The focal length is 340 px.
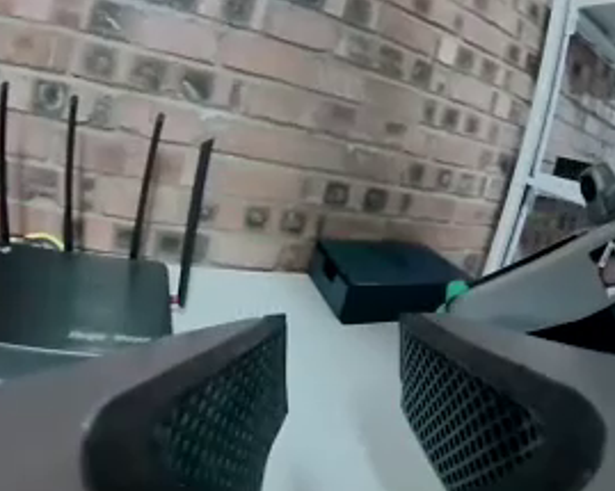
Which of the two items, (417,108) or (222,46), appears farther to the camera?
(417,108)

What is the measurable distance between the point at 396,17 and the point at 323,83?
17.8cm

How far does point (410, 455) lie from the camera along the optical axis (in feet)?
1.002

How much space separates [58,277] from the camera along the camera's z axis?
1.113 ft

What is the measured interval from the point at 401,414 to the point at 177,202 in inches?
15.55

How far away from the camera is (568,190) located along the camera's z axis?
1.833 feet

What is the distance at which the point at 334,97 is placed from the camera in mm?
499

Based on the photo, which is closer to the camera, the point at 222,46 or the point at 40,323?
the point at 40,323

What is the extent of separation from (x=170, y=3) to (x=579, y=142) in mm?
1049

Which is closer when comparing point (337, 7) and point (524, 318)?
point (524, 318)

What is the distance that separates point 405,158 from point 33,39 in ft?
1.996

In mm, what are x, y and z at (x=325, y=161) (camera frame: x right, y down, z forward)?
(28, -135, 541)

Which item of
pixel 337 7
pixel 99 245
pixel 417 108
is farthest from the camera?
pixel 417 108

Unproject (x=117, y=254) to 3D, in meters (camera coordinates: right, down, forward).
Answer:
(-0.280, 0.023, 0.496)

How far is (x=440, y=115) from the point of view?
0.577 metres

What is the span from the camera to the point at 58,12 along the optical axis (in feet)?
1.085

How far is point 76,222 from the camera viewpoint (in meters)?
0.458

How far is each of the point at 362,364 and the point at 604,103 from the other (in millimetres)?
1047

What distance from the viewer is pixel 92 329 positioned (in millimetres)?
294

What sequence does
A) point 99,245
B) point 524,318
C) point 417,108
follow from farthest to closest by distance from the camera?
point 417,108 > point 99,245 > point 524,318

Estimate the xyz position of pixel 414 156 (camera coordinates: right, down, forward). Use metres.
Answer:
(0.197, -0.158, 0.594)

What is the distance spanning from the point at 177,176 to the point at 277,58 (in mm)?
226

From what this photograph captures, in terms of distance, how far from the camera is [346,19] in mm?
449
